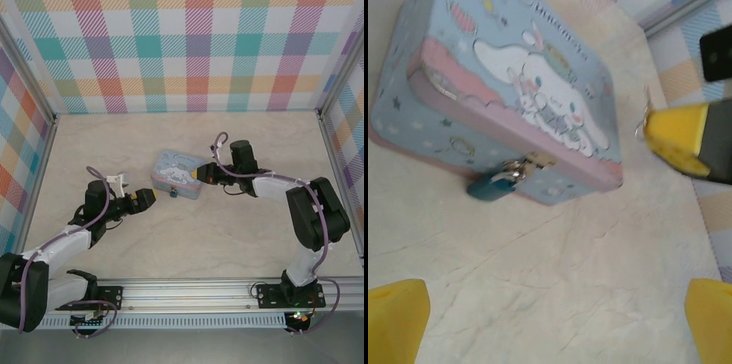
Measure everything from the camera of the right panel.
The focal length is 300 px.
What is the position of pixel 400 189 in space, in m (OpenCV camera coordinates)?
(-0.091, 0.005, 0.181)

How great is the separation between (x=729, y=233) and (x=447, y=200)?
28.09 inches

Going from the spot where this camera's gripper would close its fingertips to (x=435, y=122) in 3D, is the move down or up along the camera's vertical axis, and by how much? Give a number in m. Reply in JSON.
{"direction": "up", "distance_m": 0.066}

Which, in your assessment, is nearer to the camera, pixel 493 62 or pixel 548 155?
pixel 493 62

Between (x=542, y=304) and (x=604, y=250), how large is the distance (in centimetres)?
11.5

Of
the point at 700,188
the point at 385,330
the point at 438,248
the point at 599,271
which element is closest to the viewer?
the point at 385,330

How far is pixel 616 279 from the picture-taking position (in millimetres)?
332

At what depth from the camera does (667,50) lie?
0.79 meters

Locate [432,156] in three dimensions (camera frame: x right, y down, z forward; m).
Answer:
(-0.075, -0.016, 0.190)

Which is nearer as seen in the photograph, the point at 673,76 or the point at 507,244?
the point at 507,244

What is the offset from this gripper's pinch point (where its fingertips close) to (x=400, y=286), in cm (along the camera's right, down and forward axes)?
(-4.4, -0.6, -0.9)

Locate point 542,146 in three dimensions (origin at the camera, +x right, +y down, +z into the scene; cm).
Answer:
(-0.5, -2.1, 17.5)

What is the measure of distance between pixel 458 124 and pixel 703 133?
6.25 inches

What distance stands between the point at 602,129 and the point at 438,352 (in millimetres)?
190

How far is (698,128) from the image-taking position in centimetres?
19.9

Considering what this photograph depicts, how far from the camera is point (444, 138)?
169 mm

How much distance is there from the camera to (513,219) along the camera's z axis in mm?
243

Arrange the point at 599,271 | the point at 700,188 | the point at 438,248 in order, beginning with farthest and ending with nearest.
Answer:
1. the point at 700,188
2. the point at 599,271
3. the point at 438,248

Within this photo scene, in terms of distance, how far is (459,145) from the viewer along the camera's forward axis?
17.6cm

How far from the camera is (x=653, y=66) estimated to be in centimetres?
73.2

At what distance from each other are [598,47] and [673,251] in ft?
1.17

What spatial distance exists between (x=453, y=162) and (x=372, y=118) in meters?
0.05

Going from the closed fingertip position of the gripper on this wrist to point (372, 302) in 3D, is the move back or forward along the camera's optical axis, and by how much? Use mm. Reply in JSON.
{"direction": "back", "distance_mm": 18}

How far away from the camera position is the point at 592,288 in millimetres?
295

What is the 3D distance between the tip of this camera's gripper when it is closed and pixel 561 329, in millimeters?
178

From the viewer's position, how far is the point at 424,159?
0.636 feet
